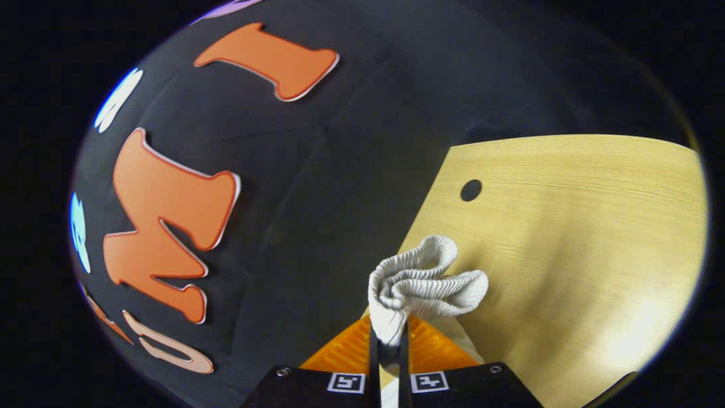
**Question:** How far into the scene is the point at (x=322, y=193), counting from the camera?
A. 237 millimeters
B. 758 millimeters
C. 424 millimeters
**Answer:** C. 424 millimeters

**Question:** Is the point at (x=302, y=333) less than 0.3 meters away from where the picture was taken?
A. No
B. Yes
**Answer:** A. No

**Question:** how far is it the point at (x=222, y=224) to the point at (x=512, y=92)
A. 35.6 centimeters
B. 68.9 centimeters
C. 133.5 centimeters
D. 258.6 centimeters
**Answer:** B. 68.9 centimeters

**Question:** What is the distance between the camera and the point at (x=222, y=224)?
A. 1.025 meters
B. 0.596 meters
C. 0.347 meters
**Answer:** C. 0.347 meters

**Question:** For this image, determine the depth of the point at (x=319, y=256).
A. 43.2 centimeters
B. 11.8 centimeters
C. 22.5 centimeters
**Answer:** A. 43.2 centimeters

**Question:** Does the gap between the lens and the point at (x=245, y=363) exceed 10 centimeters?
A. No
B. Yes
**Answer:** B. Yes

